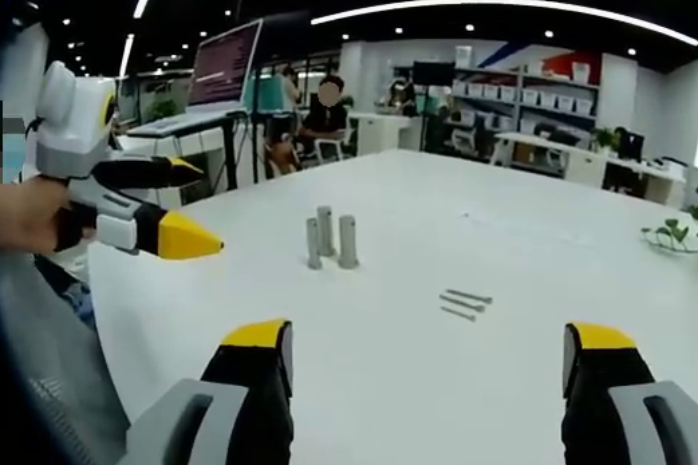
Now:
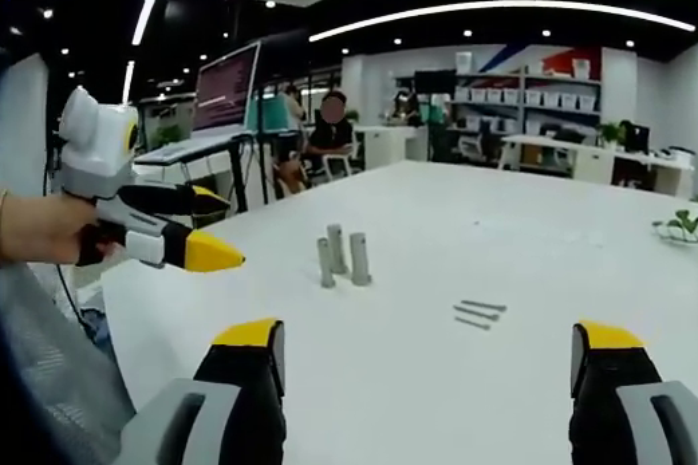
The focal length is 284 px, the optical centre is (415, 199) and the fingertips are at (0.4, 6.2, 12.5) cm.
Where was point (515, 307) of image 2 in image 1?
[501, 299]
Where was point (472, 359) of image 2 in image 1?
[457, 349]
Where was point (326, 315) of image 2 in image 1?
[314, 297]
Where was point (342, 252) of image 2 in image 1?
[330, 234]
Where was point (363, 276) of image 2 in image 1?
[351, 260]
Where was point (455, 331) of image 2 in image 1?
[443, 320]
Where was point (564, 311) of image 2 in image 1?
[553, 309]
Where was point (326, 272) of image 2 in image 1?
[313, 254]
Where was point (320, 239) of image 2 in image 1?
[310, 219]
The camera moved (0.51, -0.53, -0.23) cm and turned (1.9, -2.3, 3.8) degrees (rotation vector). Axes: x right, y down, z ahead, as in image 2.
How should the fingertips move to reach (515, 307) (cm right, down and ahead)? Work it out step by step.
In image 1: (501, 299)
Lens distortion: too large to triangulate
Depth by eye ~ 29.3 cm
Right of the camera ~ 11.4 cm
Down from the camera ~ 12.3 cm
Offset = (right, down, depth) - fingertips = (11.4, 12.3, 29.3) - (0.4, 6.2, 12.5) = (11.0, 6.1, 16.8) cm
Between the fingers? no
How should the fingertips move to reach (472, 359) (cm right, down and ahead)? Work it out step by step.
In image 1: (457, 349)
Lens distortion: too large to triangulate
Depth by eye ~ 22.3 cm
Right of the camera ~ 5.1 cm
Down from the camera ~ 14.4 cm
Offset = (right, down, depth) - fingertips = (5.1, 14.4, 22.3) - (0.4, 6.2, 12.5) = (4.7, 8.2, 9.8) cm
Between the fingers? no
